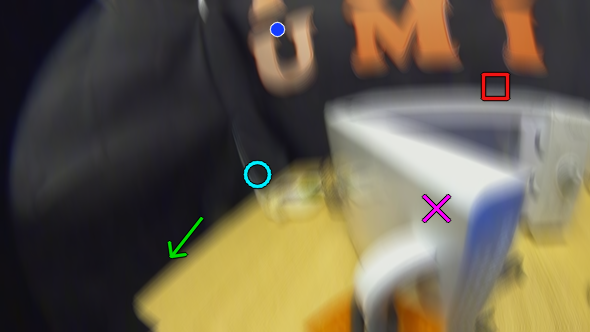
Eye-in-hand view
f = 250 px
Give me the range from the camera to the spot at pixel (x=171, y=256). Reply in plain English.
The z-distance from the camera to the spot at pixel (x=171, y=256) is 814 millimeters.
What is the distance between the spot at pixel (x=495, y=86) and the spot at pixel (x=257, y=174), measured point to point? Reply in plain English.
From the spot at pixel (x=495, y=86) to the spot at pixel (x=257, y=174) it is 1087 millimeters.
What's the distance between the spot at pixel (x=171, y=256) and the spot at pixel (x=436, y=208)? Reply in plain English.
Measured point to point, the spot at pixel (x=171, y=256) and the spot at pixel (x=436, y=208) are 994 millimeters apart.
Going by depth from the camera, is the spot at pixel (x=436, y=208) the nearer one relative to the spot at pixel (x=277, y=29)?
Yes.
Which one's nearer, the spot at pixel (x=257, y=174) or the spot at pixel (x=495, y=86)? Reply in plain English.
Between the spot at pixel (x=257, y=174) and the spot at pixel (x=495, y=86), the one closer to the camera is the spot at pixel (x=495, y=86).
